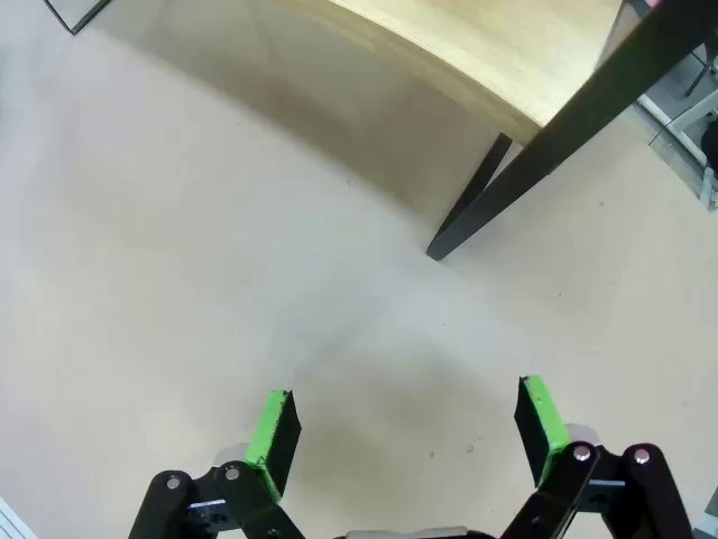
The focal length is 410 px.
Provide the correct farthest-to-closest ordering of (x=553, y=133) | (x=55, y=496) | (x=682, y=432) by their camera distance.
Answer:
(x=682, y=432) → (x=55, y=496) → (x=553, y=133)

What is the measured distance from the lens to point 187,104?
0.867 ft

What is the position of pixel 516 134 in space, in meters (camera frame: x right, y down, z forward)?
(0.048, -0.044, 0.111)

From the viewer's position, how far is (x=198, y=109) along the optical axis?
0.866 ft

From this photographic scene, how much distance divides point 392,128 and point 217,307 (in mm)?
169

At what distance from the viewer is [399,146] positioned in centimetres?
26.7

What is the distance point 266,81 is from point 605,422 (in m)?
0.36

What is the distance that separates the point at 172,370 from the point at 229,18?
281mm

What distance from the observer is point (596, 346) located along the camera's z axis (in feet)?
0.84

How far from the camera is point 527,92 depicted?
0.10 m

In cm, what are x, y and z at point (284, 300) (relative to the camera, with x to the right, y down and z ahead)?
(-4.7, 1.4, 24.8)

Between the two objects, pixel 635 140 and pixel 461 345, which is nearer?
pixel 461 345

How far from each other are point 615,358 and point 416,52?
0.26 metres

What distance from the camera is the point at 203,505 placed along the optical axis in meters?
0.08

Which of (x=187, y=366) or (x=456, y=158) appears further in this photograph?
(x=456, y=158)

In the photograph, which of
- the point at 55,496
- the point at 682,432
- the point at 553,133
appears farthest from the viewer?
the point at 682,432

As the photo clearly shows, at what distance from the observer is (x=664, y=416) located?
0.825 ft

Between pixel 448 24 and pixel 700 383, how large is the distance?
1.184 ft

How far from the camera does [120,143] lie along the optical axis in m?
0.26

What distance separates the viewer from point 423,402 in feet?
0.80

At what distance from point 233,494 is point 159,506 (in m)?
0.02

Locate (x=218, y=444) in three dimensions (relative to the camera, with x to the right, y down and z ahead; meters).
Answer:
(-0.090, 0.106, 0.233)

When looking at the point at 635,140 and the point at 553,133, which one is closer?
the point at 553,133
